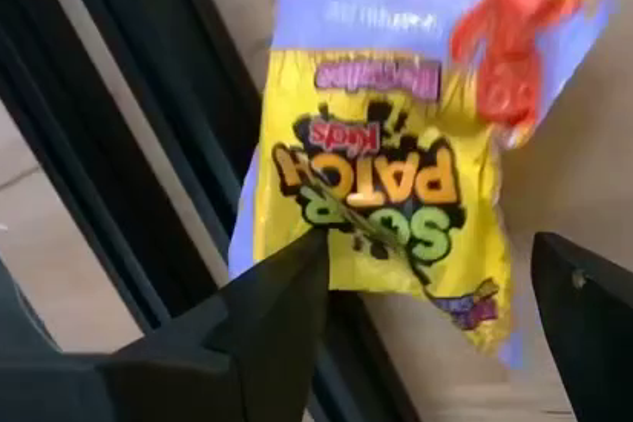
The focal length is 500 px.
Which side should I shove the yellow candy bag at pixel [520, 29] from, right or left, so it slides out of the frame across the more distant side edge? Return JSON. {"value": "right"}
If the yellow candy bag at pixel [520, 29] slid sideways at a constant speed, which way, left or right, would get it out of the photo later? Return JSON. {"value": "left"}
